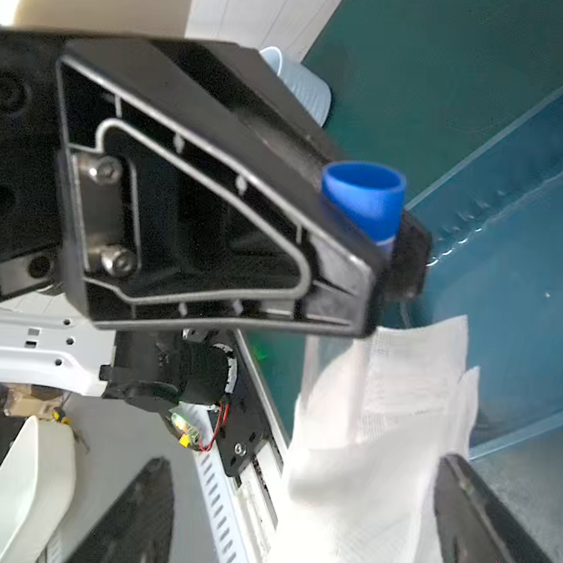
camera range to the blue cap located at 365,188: 9 cm
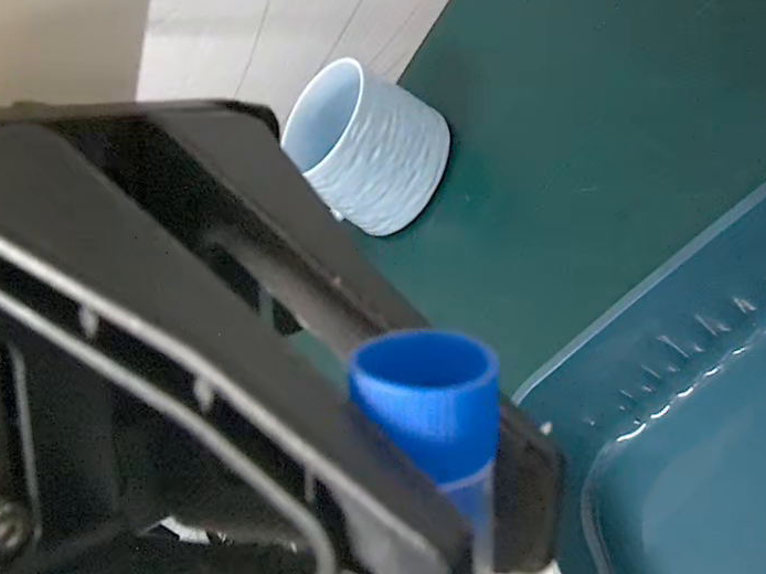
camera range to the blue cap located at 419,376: 8 cm
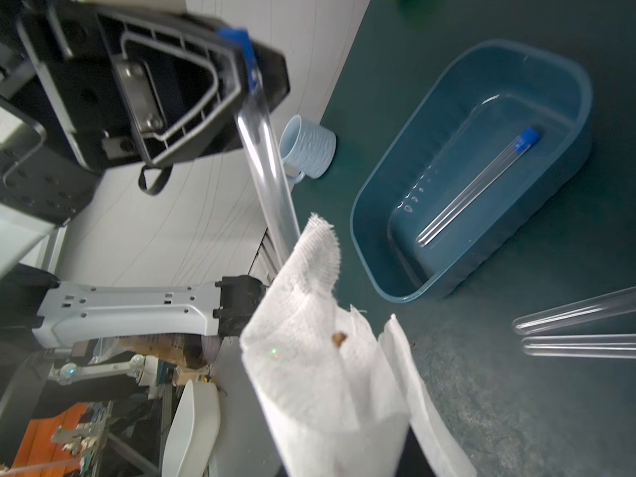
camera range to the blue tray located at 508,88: 30 cm
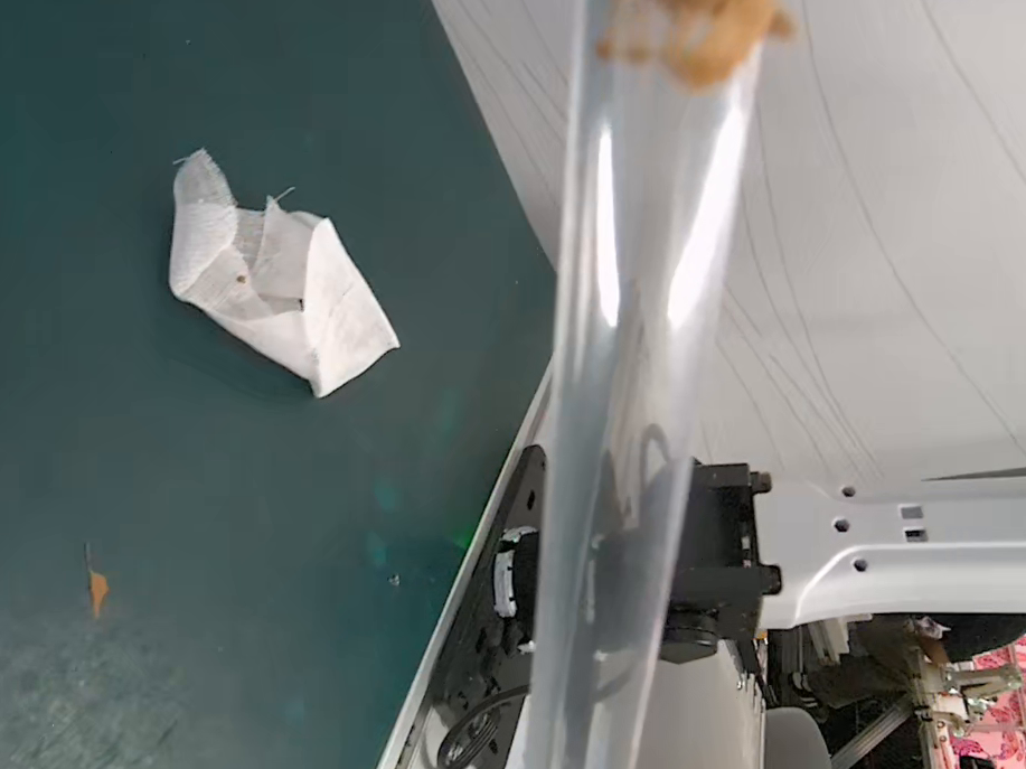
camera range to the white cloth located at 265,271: 30 cm
